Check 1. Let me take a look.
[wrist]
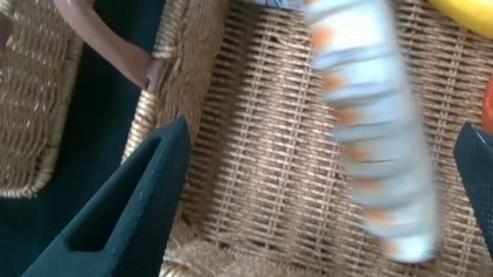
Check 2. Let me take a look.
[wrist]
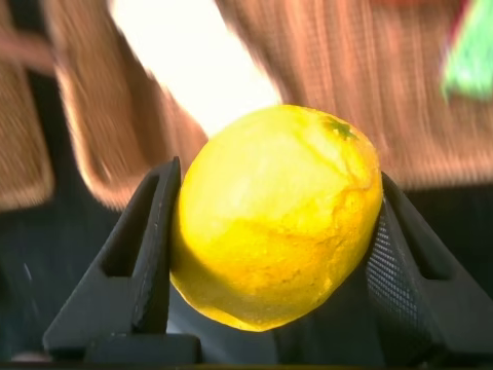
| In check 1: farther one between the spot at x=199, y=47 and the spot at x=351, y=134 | the spot at x=199, y=47 |
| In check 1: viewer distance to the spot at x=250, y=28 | 24.4 centimeters |
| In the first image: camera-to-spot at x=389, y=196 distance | 17.6 centimeters |
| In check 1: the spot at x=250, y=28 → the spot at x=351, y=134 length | 10.5 centimeters |
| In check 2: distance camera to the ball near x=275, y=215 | 7.8 centimeters |
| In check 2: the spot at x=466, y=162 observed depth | 17.0 centimeters |
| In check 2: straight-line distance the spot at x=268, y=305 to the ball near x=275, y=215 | 2.7 centimeters |
